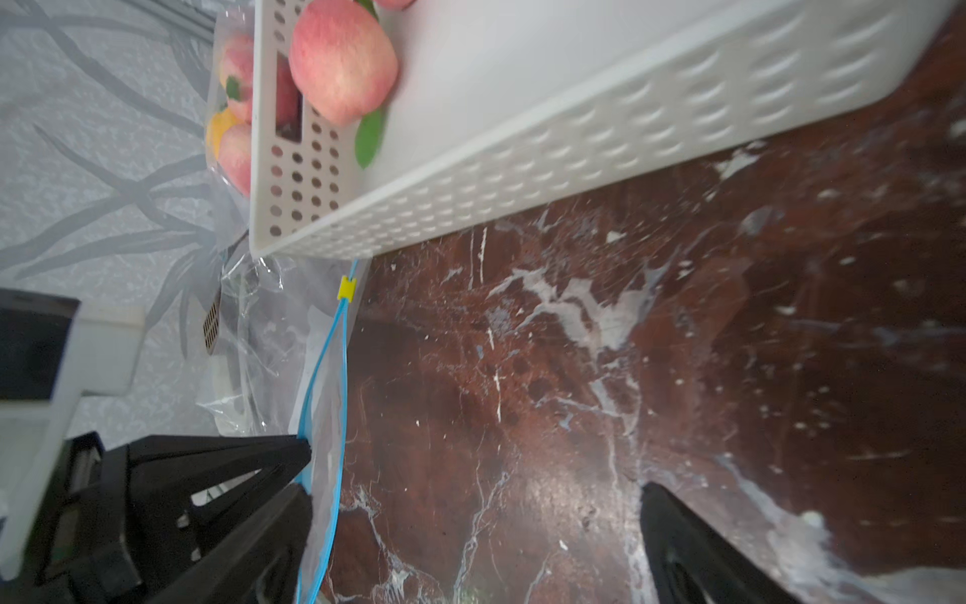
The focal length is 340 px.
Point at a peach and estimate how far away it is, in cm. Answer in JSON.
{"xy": [343, 59], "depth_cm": 22.9}
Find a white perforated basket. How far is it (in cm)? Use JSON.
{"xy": [689, 91], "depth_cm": 9.2}
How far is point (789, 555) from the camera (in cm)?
11.7
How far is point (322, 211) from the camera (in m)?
0.287
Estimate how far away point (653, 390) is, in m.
0.147
